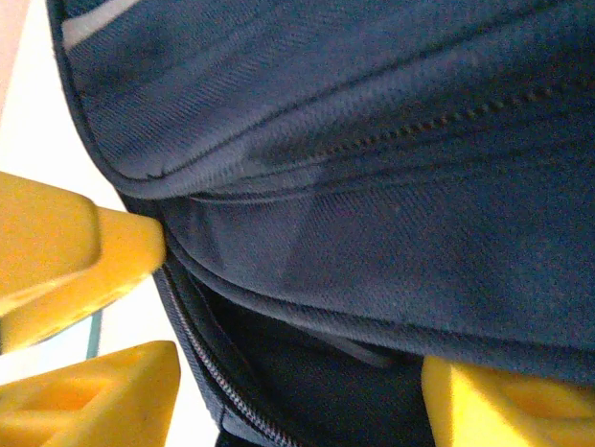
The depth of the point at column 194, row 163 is 8.8 centimetres.
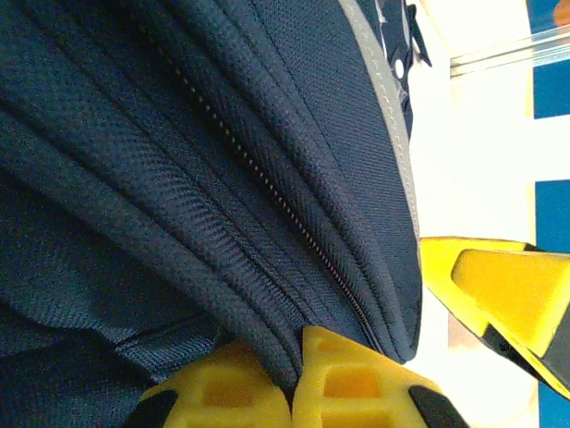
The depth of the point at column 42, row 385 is 6.4 centimetres.
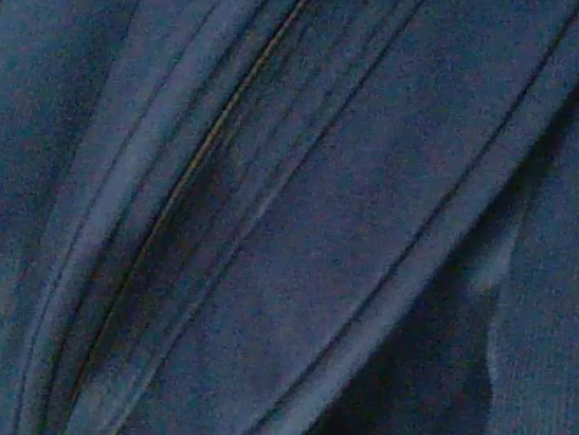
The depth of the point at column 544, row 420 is 9.0 centimetres.
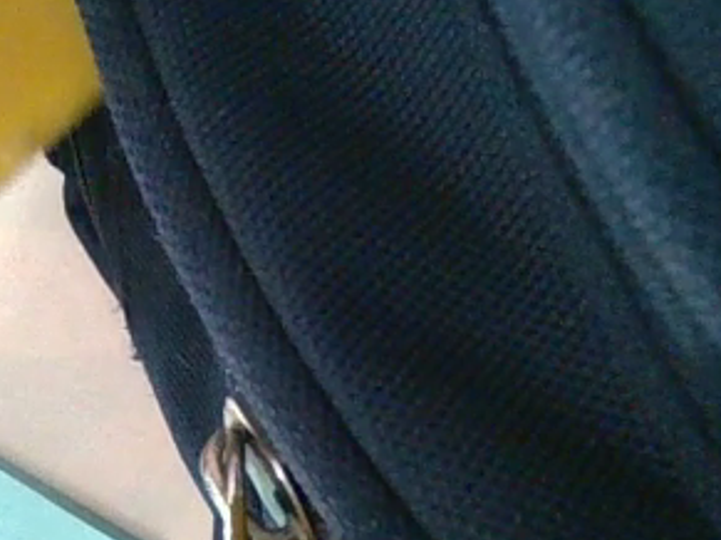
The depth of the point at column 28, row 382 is 27.1 centimetres.
